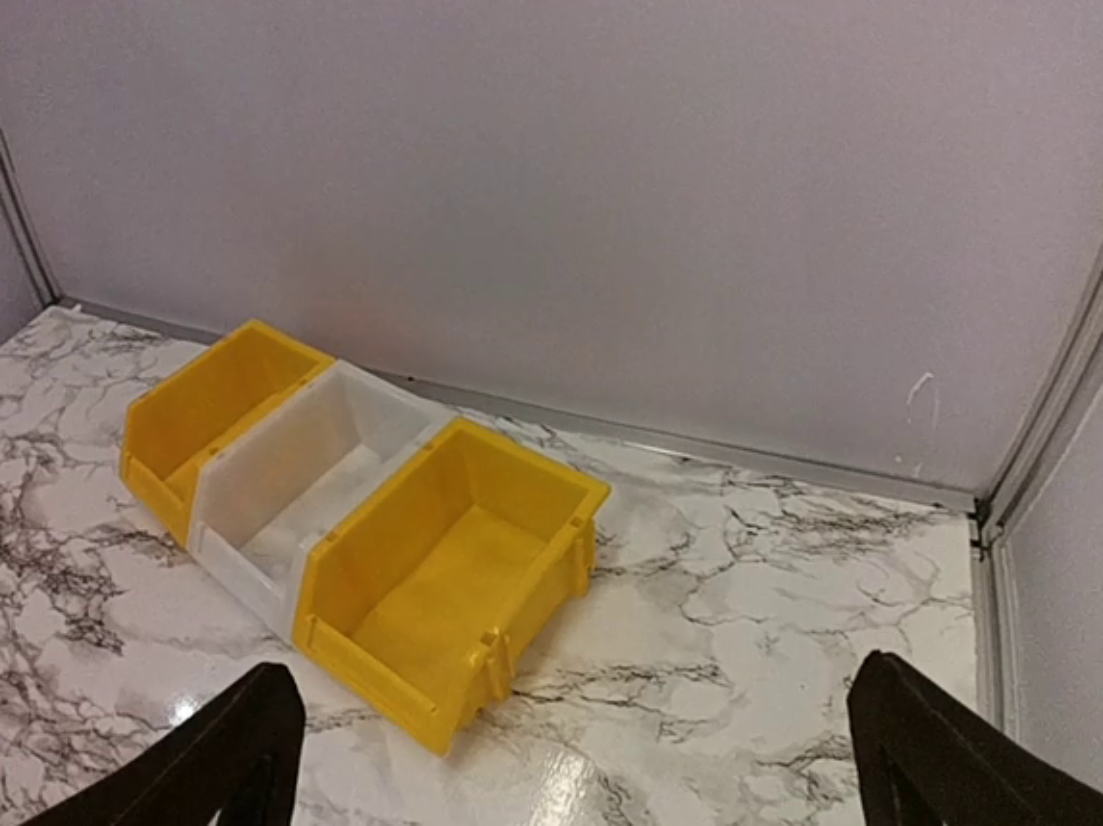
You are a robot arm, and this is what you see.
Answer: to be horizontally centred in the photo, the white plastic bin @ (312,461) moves right.
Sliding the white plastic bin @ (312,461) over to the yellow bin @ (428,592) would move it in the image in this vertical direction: down.
